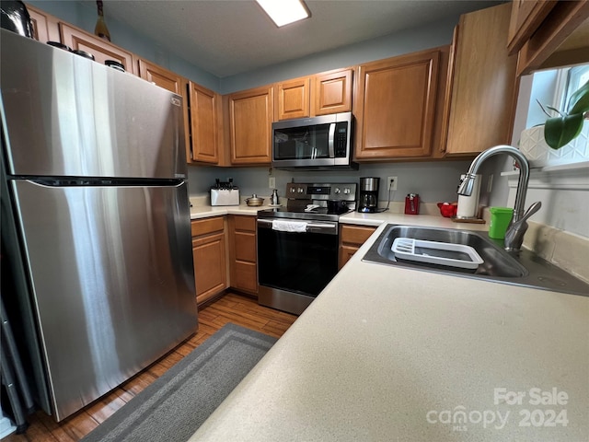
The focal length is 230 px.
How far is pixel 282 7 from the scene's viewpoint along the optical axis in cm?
144

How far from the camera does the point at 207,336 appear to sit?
1670 mm

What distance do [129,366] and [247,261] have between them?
1.07 m

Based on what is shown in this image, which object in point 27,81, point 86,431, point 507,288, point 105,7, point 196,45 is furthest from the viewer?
point 196,45

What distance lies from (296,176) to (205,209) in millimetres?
955

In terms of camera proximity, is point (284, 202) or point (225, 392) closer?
point (225, 392)

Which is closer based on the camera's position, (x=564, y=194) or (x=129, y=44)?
(x=564, y=194)

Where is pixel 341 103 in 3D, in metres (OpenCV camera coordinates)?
(0.38, -0.93, 1.85)

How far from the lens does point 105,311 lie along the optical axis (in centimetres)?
113

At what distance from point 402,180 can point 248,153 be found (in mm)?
1436

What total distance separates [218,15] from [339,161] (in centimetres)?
135

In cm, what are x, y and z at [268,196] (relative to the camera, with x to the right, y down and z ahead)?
(-29, -27, 261)

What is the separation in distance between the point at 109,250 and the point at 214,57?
6.64 feet

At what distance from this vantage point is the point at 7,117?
2.73 ft

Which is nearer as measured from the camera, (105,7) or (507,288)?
(507,288)

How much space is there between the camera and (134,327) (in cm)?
125

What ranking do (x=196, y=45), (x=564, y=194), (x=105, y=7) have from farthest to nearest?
(x=196, y=45) > (x=105, y=7) > (x=564, y=194)

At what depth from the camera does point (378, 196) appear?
2.10 m

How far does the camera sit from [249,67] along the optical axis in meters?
2.41

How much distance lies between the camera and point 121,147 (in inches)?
44.1

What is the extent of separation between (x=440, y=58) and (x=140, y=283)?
2.30 m

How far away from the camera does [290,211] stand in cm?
192

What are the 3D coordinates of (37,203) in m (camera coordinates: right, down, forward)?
(-0.99, -0.07, 0.90)
